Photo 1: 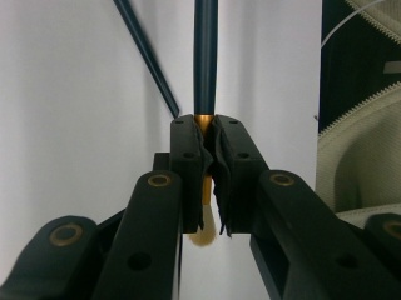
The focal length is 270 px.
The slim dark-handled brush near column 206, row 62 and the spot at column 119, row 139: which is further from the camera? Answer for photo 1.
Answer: The spot at column 119, row 139
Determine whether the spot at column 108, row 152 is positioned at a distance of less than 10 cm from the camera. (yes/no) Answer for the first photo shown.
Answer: No
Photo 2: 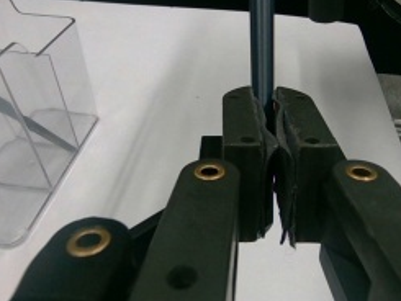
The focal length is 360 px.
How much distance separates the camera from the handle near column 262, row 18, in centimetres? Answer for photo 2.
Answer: 10.3 cm
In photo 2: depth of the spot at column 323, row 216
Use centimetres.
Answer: 8.1 cm
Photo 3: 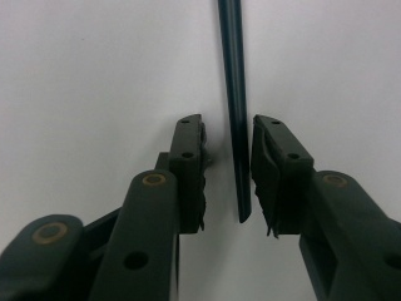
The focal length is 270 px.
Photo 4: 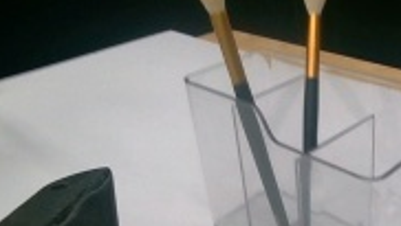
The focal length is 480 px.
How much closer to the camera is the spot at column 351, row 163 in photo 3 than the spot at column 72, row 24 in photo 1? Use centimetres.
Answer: 3.7 cm
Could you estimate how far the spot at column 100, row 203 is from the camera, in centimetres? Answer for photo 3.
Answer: 11.2 cm
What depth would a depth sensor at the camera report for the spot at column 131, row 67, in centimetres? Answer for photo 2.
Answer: 37.1 cm
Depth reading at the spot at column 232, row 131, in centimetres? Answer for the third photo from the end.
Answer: 9.1 cm
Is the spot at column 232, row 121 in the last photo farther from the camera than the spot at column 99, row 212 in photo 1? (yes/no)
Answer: Yes
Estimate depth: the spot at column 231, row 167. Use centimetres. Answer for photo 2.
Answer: 7.9 cm
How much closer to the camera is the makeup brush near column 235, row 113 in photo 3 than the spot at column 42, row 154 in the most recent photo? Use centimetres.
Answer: 33.6 cm
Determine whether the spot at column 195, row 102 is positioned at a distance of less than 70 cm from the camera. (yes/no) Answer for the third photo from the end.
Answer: Yes
